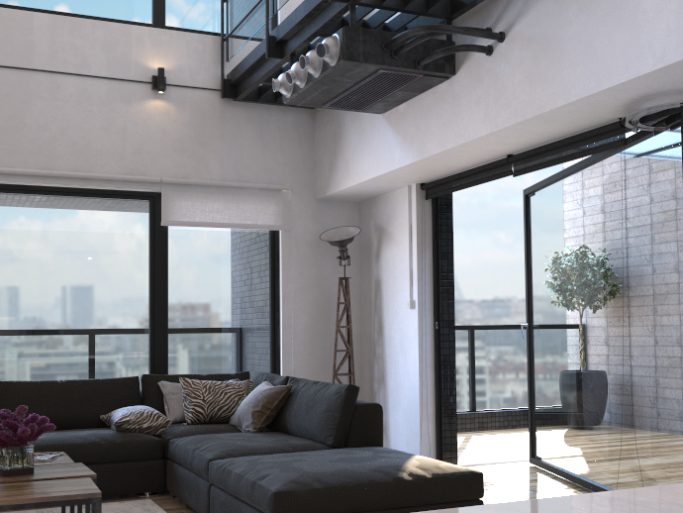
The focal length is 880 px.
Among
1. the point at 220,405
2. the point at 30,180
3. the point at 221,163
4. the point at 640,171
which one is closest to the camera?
the point at 640,171

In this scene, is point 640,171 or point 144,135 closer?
point 640,171

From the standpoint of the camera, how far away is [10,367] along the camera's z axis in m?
6.21

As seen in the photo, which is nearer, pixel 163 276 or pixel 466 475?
pixel 466 475

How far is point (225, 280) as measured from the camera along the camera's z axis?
6891 millimetres

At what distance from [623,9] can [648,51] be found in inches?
10.9

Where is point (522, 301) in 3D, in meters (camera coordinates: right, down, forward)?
(9.10, 2.27, 43.95)

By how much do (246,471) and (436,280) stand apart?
2795 mm

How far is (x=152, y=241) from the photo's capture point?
263 inches

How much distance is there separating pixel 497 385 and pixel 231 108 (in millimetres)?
4079

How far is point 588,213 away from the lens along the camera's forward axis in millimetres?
5441

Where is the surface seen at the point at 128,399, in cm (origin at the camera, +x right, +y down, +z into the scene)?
(-144, 97, 593)

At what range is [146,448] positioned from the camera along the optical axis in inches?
207

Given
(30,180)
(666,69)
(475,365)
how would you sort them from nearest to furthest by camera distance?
(666,69) < (30,180) < (475,365)

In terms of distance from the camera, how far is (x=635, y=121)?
4.30 m

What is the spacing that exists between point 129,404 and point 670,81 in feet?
13.0

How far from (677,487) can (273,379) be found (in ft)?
14.8

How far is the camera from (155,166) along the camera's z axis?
6666 mm

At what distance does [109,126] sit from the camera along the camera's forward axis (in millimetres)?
6552

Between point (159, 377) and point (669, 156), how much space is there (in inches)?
142

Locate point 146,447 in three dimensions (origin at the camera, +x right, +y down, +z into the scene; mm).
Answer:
(-1170, 1142, 5251)

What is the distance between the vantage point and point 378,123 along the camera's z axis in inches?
240

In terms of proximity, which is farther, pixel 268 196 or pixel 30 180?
pixel 268 196
